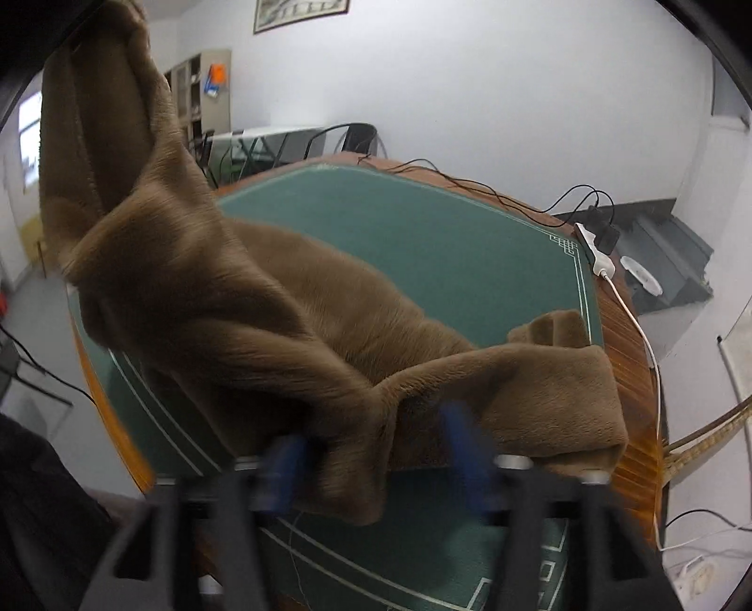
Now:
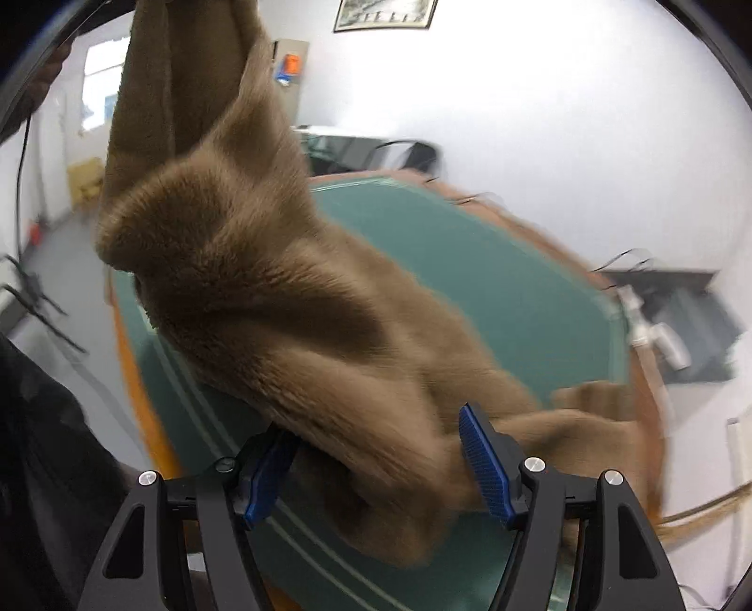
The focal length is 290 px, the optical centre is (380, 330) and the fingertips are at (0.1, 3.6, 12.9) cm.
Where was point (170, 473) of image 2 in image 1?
[150, 479]
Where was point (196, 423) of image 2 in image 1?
[164, 429]
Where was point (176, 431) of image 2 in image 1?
[149, 440]
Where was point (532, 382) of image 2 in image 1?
[484, 327]
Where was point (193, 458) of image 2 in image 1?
[166, 462]
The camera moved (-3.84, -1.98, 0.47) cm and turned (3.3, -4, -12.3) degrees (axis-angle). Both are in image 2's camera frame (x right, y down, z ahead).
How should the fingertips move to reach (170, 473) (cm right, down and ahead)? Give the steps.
Match in image 1: (150, 479)
Lens distortion: too large to triangulate
Depth ≈ 15.9 cm
Right of the camera ≈ -16.2 cm
Down from the camera ≈ 11.1 cm
Offset = (right, down, depth) − fingertips = (-16.2, 11.1, 15.9) − (0.1, 3.6, 12.9) = (-16.3, 7.5, 3.0) cm
Is that point where the fingertips would close? no
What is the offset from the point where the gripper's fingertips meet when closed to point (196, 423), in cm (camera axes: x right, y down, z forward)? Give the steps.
Match in image 1: (164, 429)
Lens distortion: too large to triangulate
Depth ≈ 19.6 cm
Right of the camera ≈ -15.3 cm
Down from the camera ≈ 7.7 cm
Offset = (right, down, depth) − fingertips = (-15.3, 7.7, 19.6) − (0.1, 3.6, 12.9) = (-15.4, 4.1, 6.7) cm
Is that point where the fingertips would close? no
